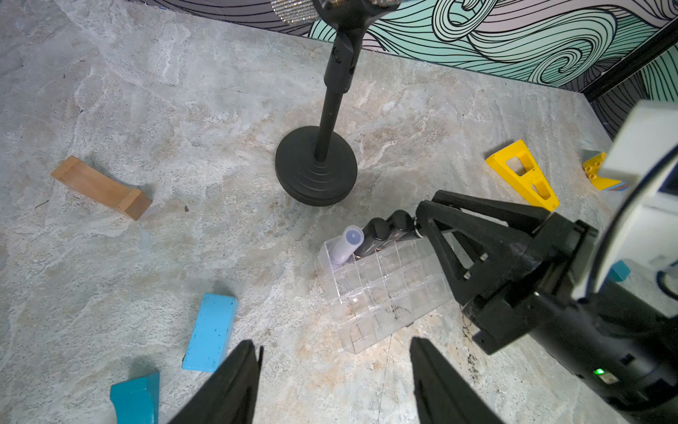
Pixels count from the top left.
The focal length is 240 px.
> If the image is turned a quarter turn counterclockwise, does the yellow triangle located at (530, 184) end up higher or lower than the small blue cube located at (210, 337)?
higher
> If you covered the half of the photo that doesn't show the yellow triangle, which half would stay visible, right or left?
right
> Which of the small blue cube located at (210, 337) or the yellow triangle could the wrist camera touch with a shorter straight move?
the small blue cube
